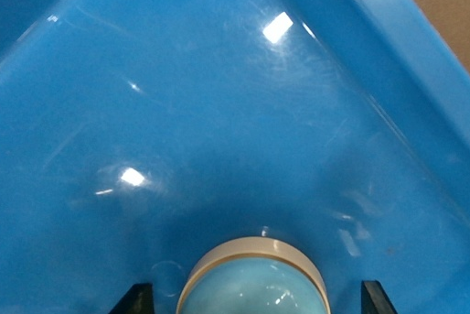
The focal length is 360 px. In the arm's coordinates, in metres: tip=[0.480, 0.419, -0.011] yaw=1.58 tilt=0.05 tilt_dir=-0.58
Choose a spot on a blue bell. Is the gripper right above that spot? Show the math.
Blue bell: pixel (253, 309)
Where the gripper would land: (257, 288)
Offset right in the image ≈ 0.002 m
Offset up in the image ≈ 0.015 m, after correcting for the viewing angle (in raw pixels, the point is below the landing spot)
Image right, in the arm's axes = (cos(yaw), sin(yaw)) = (cos(1.58), sin(1.58)) = (-0.009, 1.000)
Image up, in the arm's axes = (-sin(yaw), cos(yaw)) = (-1.000, -0.009)
Move = offset right · image right + offset up · image up = 0.002 · (-0.009, 1.000) + 0.015 · (-1.000, -0.009) = (-0.015, 0.002) m
Target = tip + move = (0.480, 0.419) + (-0.015, 0.002) = (0.465, 0.421) m
Distance to move = √((-0.015)² + 0.002²) = 0.015 m
Lined up (within 0.02 m)? 0.015 < 0.02, so yes
